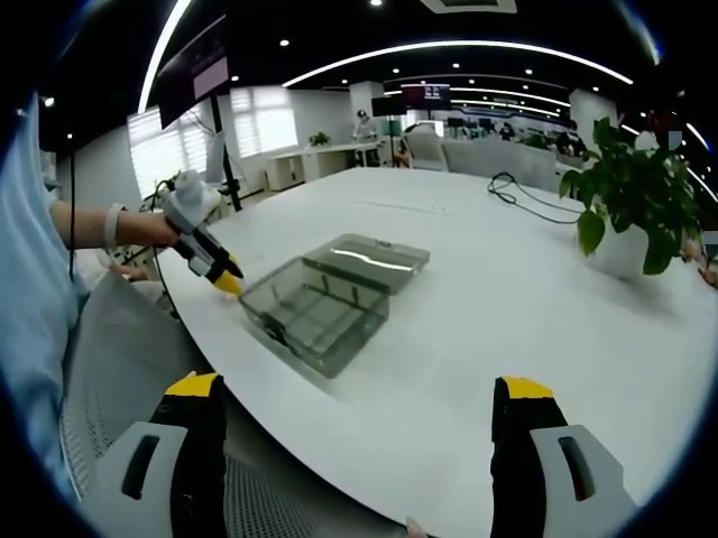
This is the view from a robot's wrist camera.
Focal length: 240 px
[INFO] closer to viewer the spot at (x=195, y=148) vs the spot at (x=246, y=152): the spot at (x=195, y=148)
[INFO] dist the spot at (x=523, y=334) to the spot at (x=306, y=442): 26 centimetres
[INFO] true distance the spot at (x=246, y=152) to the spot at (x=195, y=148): 112 centimetres
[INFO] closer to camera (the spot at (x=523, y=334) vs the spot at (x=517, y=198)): the spot at (x=523, y=334)
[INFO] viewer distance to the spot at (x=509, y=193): 71 centimetres
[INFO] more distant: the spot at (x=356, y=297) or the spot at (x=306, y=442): the spot at (x=356, y=297)
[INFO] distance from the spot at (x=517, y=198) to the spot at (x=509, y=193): 7 centimetres
